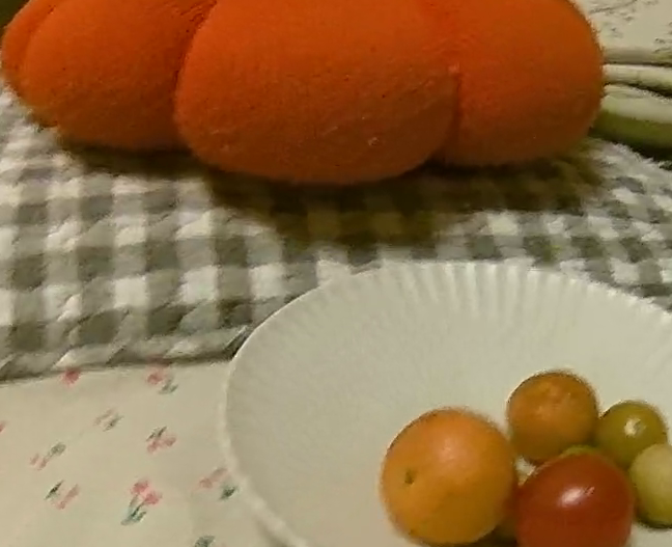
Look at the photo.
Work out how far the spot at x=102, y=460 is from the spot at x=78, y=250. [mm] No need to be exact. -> 105 mm
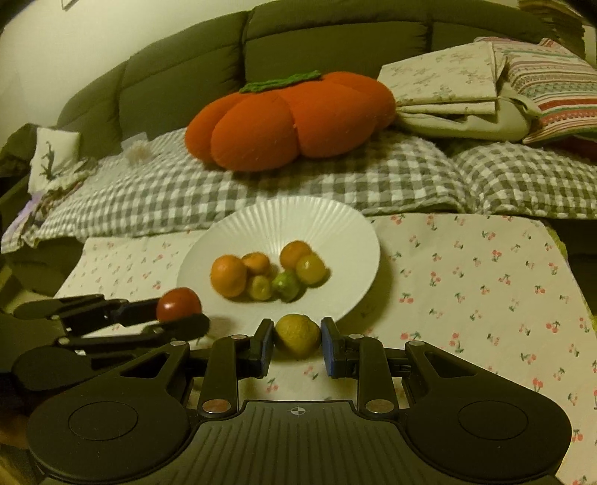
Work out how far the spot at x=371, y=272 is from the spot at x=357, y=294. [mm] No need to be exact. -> 26 mm
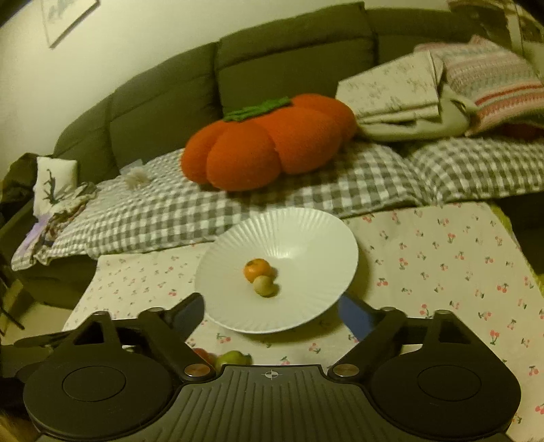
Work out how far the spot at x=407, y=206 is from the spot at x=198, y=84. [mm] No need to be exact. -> 851 mm
